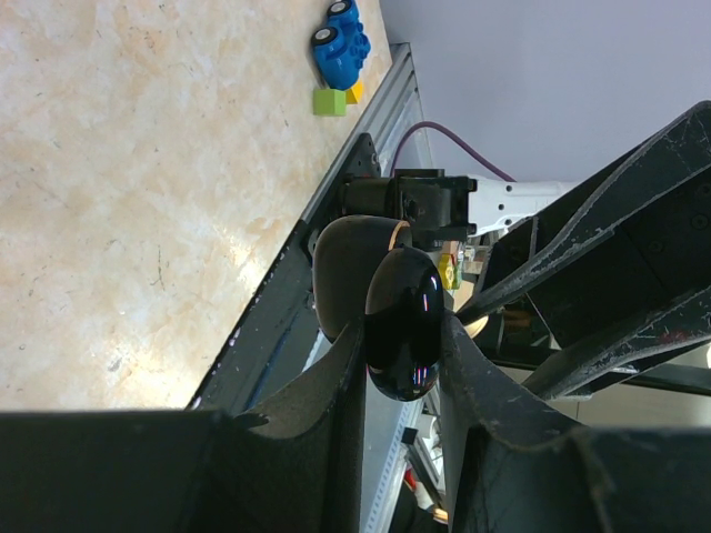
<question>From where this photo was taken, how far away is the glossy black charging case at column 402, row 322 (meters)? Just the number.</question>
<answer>0.13</answer>
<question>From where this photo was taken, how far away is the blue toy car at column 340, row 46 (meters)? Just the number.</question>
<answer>0.49</answer>
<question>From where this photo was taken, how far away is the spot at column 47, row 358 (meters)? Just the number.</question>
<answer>0.28</answer>
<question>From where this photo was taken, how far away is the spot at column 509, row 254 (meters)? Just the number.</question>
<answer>0.21</answer>
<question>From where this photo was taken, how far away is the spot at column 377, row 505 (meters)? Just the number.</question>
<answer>0.76</answer>
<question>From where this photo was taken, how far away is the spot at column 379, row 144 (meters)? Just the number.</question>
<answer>0.66</answer>
